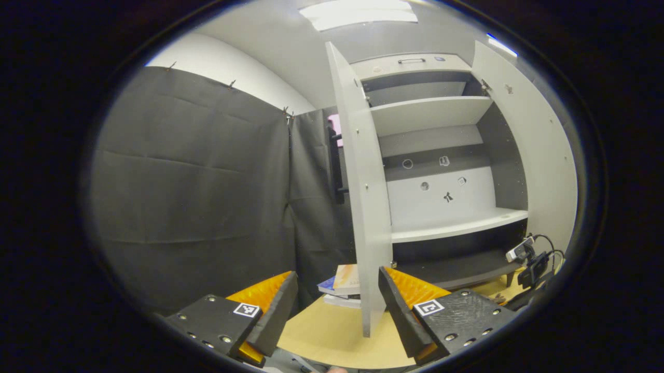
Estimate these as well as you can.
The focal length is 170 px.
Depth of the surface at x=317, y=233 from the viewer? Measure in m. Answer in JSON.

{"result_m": 1.110}

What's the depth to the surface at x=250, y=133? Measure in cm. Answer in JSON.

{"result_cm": 99.4}

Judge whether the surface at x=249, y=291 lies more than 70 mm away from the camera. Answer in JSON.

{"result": true}

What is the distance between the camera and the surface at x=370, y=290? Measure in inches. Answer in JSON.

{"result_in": 7.5}

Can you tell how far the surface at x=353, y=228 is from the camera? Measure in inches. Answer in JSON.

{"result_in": 40.8}

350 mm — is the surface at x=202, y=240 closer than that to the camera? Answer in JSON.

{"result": false}

